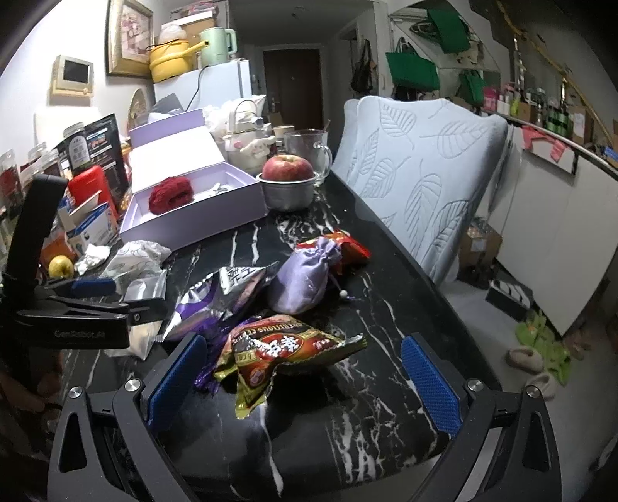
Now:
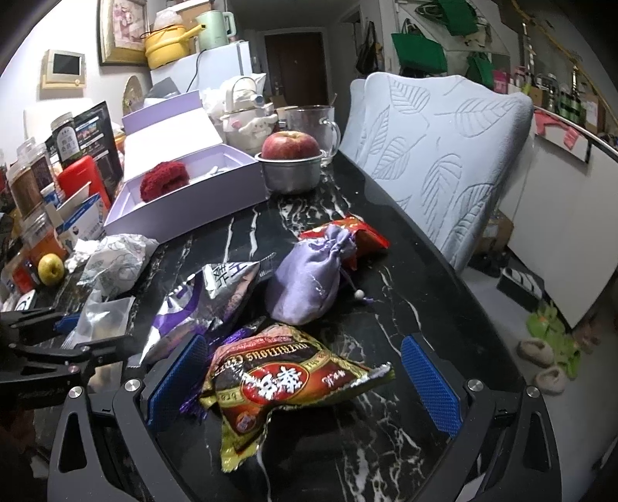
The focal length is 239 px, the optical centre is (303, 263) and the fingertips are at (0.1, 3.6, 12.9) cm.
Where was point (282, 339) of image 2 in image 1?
[283, 321]
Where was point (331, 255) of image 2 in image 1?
[321, 261]
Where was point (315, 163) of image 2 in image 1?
[309, 184]
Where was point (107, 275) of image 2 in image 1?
[127, 277]
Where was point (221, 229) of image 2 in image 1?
[226, 240]
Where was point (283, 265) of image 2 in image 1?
[283, 268]
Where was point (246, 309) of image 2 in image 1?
[251, 306]
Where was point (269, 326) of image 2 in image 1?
[272, 315]
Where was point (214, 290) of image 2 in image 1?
[227, 288]
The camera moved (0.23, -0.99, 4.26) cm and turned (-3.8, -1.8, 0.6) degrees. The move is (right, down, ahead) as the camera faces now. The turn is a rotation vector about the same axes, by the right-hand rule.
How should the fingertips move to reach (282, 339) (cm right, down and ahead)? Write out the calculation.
In image 1: (283, 321)
Lens distortion: small
Corrected for the turn = (283, 321) rotated by (3.8, 1.8, -0.6) degrees = (291, 305)
Parallax in y = 305 − 339 = -34 px
Pixels from centre = 305 − 263 = 42 px
Depth = (focal length × move down − pixels from centre × move ahead) / parallax = (239 × (-0.99) − 42 × 4.26) / (-34) = (-236.61 − 178.92) / (-34) = -415.53 / (-34) = 12.2 cm
Right of the camera = (x − centre x) × depth / focal length = (282 − 303) × 12.2 / 239 = -1.1 cm
Down from the camera = (y − centre y) × depth / focal length = (339 − 263) × 12.2 / 239 = 3.9 cm
From the fingertips = (right, down, depth) − fingertips = (-1.1, 3.9, 12.2) − (0.1, 3.6, 12.9) = (-1.2, 0.3, -0.7) cm
Is that point where the fingertips would close? yes
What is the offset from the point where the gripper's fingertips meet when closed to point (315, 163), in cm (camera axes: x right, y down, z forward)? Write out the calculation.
In image 1: (309, 184)
Lens distortion: small
Corrected for the turn = (309, 184) rotated by (3.8, 1.8, -0.6) degrees = (316, 166)
Parallax in y = 166 − 163 = 3 px, too small to triangulate
Depth ≈ 28.5 cm
Right of the camera ≈ 1.5 cm
Down from the camera ≈ -12.8 cm
From the fingertips = (right, down, depth) − fingertips = (1.5, -12.8, 28.5) − (0.1, 3.6, 12.9) = (1.4, -16.4, 15.6) cm
Is that point where the fingertips would close? no
